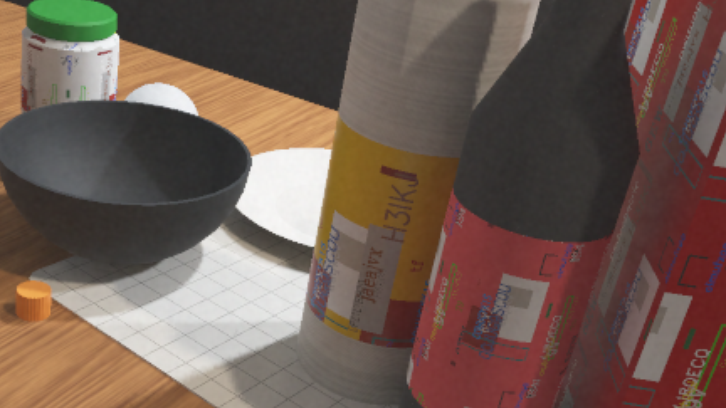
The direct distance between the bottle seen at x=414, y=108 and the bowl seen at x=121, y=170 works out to 31.5 cm.
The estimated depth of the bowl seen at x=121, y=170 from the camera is 72.5 cm.
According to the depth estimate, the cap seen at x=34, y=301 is 56.7 cm from the camera.
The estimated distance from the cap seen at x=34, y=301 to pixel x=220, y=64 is 70.8 cm.
